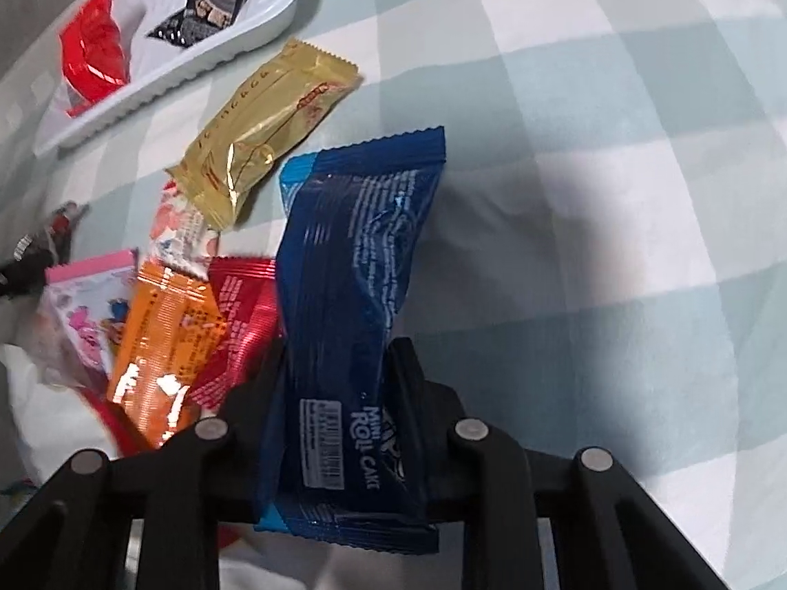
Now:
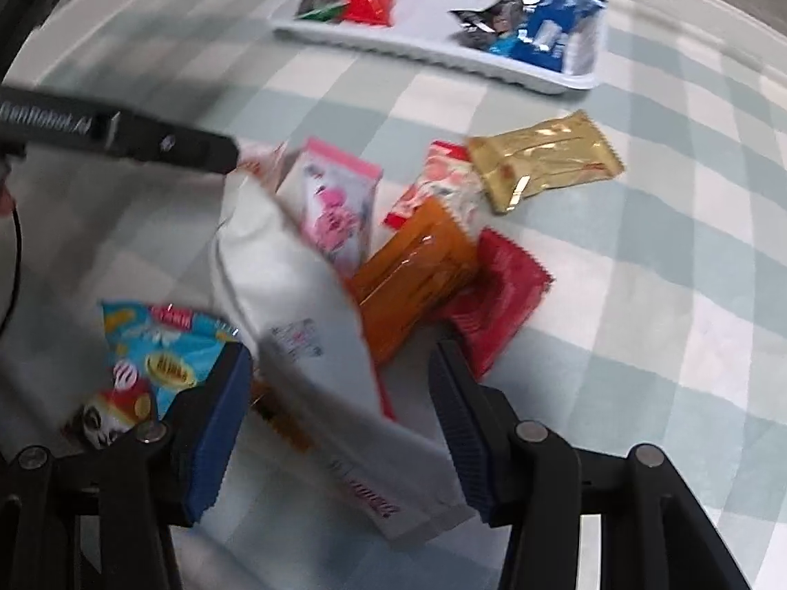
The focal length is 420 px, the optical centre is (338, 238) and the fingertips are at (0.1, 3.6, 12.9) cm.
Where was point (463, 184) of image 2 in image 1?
[183, 222]
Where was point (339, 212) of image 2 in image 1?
[85, 330]
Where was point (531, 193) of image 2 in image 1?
[261, 178]
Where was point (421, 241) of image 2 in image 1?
[148, 323]
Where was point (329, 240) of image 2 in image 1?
[95, 356]
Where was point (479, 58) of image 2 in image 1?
[186, 59]
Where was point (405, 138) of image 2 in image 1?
[148, 197]
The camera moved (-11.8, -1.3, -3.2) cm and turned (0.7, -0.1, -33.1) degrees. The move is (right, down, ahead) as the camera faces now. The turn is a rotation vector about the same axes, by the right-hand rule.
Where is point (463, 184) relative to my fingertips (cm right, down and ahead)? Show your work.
Same point in image 1: (183, 222)
Lens distortion: small
Corrected for the turn = (183, 222) rotated by (-0.7, 0.1, 33.1) degrees = (216, 145)
Parallax in x = 216 − 463 = -247 px
Pixels from centre = 216 − 338 = -122 px
Depth = (focal length × move right − pixels from centre × move ahead) / parallax = (420 × (-11.8) − (-122) × (-3.2)) / (-247) = (-4956 − 390.4) / (-247) = -5346.4 / (-247) = 21.6 cm
Right of the camera ≈ 6.7 cm
Down from the camera ≈ -2.9 cm
From the fingertips = (right, down, depth) − fingertips = (6.7, -2.9, 21.6) − (0.1, 3.6, 12.9) = (6.6, -6.5, 8.7) cm
Between the fingers? no
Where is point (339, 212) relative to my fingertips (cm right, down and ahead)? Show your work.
Same point in image 1: (85, 330)
Lens distortion: too large to triangulate
Depth by eye ≈ 19.6 cm
Right of the camera = (x − centre x) × depth / focal length = (339 − 338) × 19.6 / 420 = 0.0 cm
Down from the camera = (y − centre y) × depth / focal length = (212 − 238) × 19.6 / 420 = -1.2 cm
From the fingertips = (right, down, depth) − fingertips = (0.0, -1.2, 19.6) − (0.1, 3.6, 12.9) = (-0.1, -4.8, 6.7) cm
Between the fingers? no
